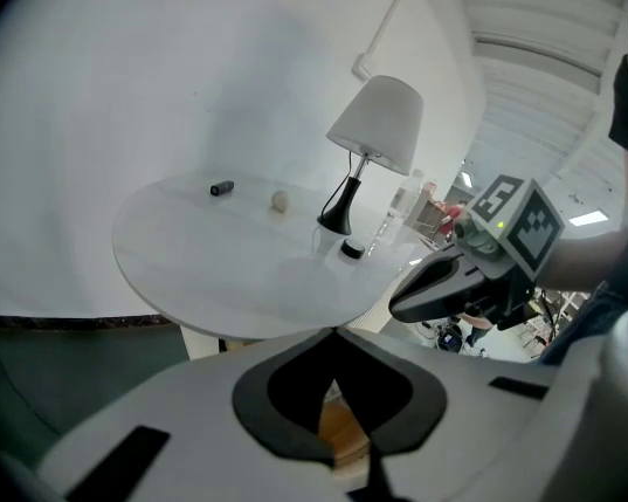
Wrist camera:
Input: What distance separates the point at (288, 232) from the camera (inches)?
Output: 13.5 in, roughly.
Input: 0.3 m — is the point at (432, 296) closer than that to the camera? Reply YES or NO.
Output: YES.
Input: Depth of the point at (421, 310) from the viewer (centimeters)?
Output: The depth is 15.1 cm.
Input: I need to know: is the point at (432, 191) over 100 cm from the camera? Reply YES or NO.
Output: YES.
